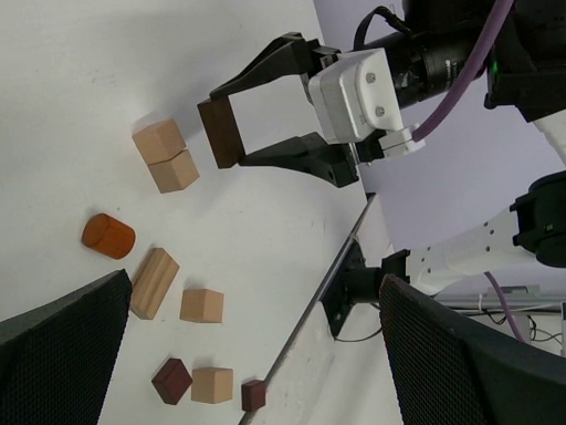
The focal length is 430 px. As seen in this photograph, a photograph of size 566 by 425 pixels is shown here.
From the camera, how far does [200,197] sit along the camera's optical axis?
46.9cm

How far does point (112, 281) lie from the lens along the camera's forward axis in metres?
0.132

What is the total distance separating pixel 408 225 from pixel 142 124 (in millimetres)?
733

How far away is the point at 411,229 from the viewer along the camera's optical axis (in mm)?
999

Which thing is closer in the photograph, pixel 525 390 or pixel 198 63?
pixel 525 390

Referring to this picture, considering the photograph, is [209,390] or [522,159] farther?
[522,159]

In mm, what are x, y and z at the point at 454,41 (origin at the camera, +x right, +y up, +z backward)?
(122, 121, -313)

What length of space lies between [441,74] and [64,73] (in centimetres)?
29.0

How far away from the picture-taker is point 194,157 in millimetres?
468

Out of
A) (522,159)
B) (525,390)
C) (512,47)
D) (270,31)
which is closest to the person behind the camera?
(525,390)

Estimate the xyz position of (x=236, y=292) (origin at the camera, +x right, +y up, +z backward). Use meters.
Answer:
(-0.056, -0.095, -0.506)

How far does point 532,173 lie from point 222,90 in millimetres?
713

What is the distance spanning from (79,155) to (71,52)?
0.085 m

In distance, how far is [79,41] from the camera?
35.7 cm

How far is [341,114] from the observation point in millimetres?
249

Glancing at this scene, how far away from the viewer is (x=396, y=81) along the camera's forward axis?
318 mm

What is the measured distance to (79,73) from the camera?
0.353 meters

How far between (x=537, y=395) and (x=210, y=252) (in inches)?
16.94

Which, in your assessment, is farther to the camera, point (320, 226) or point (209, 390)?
point (320, 226)

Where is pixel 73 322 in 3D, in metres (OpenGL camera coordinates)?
(-0.053, -0.028, -0.105)

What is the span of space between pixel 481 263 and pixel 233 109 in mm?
376

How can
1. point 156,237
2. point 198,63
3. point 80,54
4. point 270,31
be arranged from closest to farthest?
point 80,54 → point 156,237 → point 198,63 → point 270,31

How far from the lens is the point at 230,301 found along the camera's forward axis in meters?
0.493
